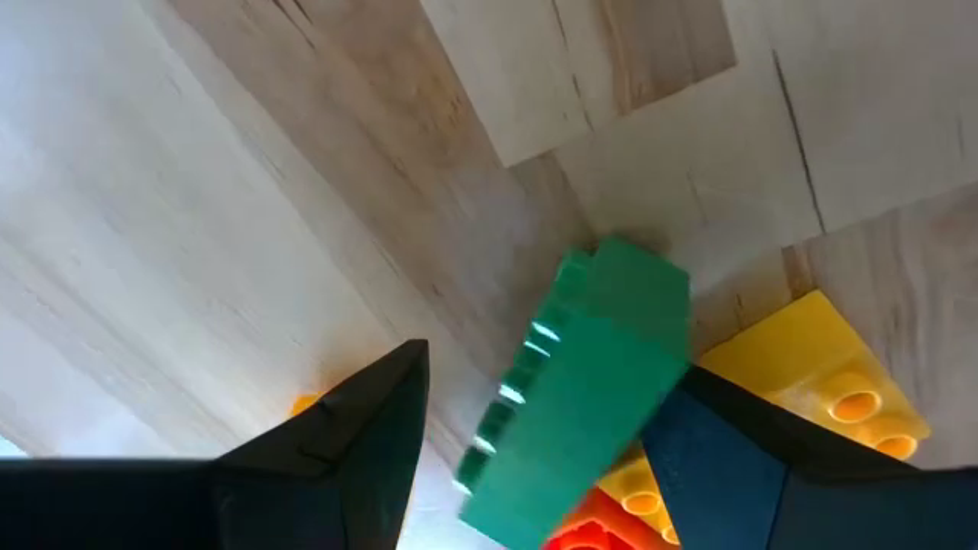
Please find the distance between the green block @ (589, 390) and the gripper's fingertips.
I'd put it at 24 millimetres.
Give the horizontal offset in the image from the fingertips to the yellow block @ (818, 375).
Roughly 55 millimetres right for the yellow block @ (818, 375).
